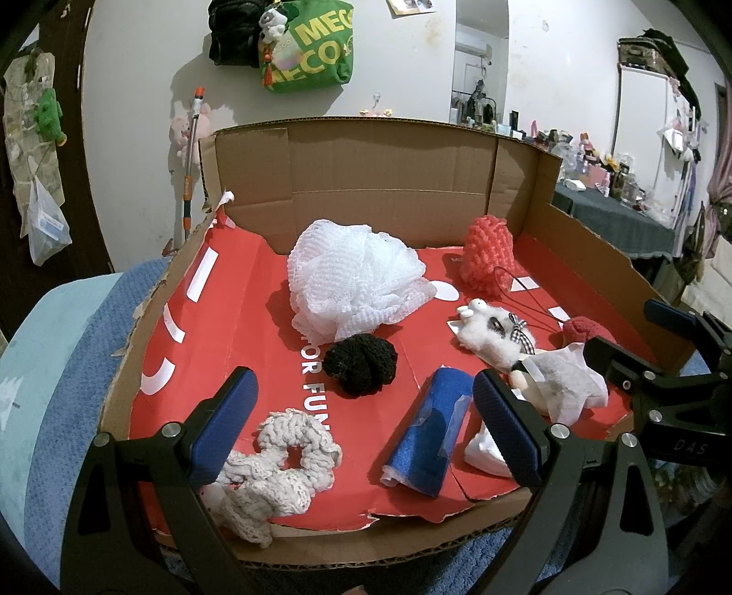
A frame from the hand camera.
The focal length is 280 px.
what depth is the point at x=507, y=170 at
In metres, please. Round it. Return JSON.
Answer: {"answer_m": 0.26}
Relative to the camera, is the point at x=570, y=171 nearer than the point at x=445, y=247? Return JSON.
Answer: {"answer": false}
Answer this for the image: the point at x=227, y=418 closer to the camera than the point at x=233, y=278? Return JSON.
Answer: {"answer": true}
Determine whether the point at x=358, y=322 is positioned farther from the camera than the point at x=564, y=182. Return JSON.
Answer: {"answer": false}
